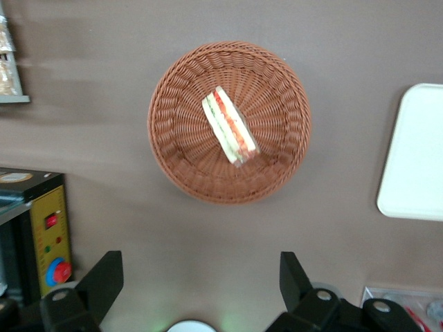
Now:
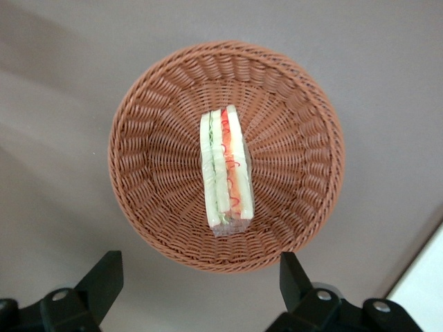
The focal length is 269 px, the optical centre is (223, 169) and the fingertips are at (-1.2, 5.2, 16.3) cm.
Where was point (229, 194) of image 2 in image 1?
[236, 140]
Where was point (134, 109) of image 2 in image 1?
[157, 114]
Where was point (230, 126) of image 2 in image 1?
[222, 100]
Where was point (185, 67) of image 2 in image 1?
[179, 74]
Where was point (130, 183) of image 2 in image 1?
[172, 164]
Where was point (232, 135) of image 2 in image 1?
[225, 104]
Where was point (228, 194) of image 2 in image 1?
[235, 139]
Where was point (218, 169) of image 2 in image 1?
[224, 128]
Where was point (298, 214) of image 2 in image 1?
[291, 141]
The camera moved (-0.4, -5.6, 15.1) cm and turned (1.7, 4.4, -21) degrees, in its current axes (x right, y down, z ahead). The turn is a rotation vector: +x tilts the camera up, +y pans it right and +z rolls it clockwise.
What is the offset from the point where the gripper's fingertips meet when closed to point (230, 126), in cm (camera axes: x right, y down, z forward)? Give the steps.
In image 1: (222, 100)
Lens distortion: small, but the parallax is too slight for a reliable depth
Depth by eye: about 30.5 cm
Right of the camera = (x - centre x) * depth / focal length = (230 - 223) * 30.5 / 269 = 0.8 cm
Down from the camera = (y - centre y) * depth / focal length = (126 - 169) * 30.5 / 269 = -4.9 cm
From the fingertips = (right, down, depth) - fingertips = (0.8, -4.9, 30.5) - (-1.2, 5.2, 16.3) = (2.0, -10.1, 14.2) cm
Between the fingers? no
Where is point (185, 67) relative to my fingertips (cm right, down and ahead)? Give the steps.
In image 1: (179, 74)
Lens distortion: small
Corrected for the turn = (179, 74) rotated by (-1.7, -4.4, 21) degrees = (194, 69)
Parallax in x = 194 - 185 = 9 px, too small to triangulate
Depth by eye: about 32.0 cm
Right of the camera = (x - centre x) * depth / focal length = (185 - 223) * 32.0 / 269 = -4.5 cm
Down from the camera = (y - centre y) * depth / focal length = (67 - 169) * 32.0 / 269 = -12.1 cm
From the fingertips = (right, down, depth) - fingertips = (-4.5, -12.1, 32.0) - (-1.2, 5.2, 16.3) = (-3.3, -17.3, 15.7) cm
Between the fingers? no
